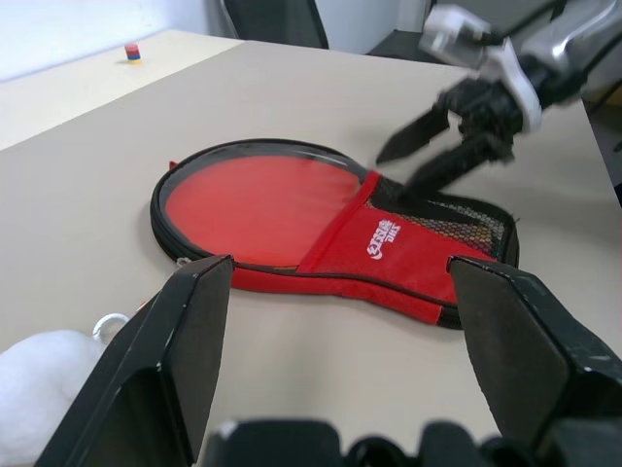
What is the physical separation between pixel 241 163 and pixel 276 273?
165mm

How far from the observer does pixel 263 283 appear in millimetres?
251

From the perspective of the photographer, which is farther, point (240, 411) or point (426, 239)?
point (426, 239)

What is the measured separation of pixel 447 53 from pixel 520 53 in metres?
0.051

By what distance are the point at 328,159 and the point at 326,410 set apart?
244 mm

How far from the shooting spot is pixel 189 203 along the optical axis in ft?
1.033

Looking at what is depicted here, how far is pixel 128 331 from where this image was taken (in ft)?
0.211

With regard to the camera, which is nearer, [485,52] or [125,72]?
[485,52]

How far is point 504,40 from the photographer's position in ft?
0.893

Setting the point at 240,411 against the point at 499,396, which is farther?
the point at 240,411

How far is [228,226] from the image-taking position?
0.296 m

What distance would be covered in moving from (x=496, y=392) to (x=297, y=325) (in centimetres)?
16.9

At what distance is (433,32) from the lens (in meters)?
0.288

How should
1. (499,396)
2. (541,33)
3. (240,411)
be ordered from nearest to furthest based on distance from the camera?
(499,396)
(240,411)
(541,33)

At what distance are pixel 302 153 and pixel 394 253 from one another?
0.167m

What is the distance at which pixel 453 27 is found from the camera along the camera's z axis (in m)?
0.282

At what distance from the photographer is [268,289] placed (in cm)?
25.2

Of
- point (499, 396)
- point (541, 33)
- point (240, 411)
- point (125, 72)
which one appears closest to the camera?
point (499, 396)

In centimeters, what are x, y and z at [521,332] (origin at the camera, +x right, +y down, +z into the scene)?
(3.9, 1.8, 7.0)

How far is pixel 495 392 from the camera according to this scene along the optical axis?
0.077 meters

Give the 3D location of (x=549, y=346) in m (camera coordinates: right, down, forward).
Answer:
(0.040, 0.019, 0.063)

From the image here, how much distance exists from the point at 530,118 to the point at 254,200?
216 mm

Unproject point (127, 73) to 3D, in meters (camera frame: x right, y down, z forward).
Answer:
(-0.312, -0.275, 0.643)
